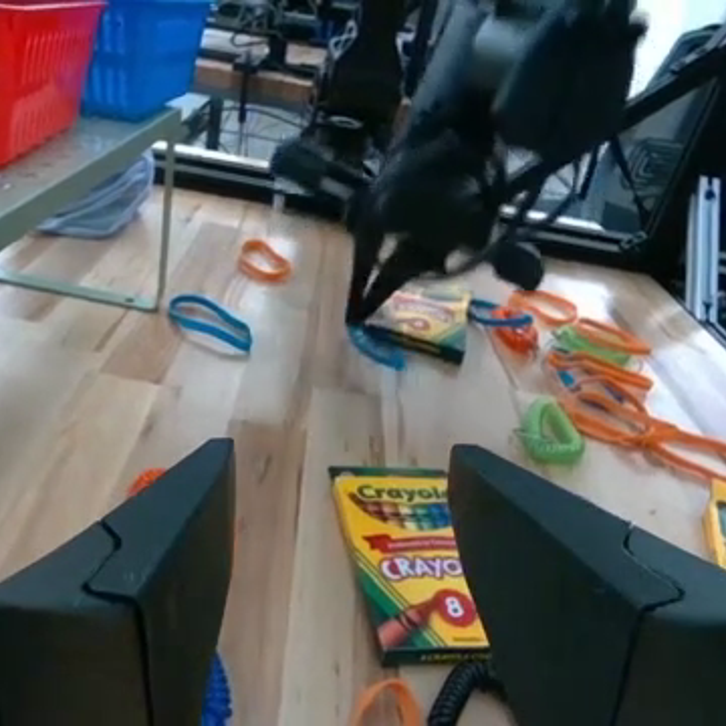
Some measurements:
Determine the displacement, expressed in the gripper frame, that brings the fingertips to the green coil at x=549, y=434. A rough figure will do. The TCP reaches the green coil at x=549, y=434 after a tool-frame translation of 16 centimetres right, 13 centimetres down and 28 centimetres forward.
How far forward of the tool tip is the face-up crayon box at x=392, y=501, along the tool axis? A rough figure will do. 19 centimetres forward.
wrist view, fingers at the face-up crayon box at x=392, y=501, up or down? Go down to aim at the face-up crayon box at x=392, y=501.
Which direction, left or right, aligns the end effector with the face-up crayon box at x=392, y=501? It's right for the face-up crayon box at x=392, y=501.
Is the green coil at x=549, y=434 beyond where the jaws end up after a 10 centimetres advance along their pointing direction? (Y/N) Y.
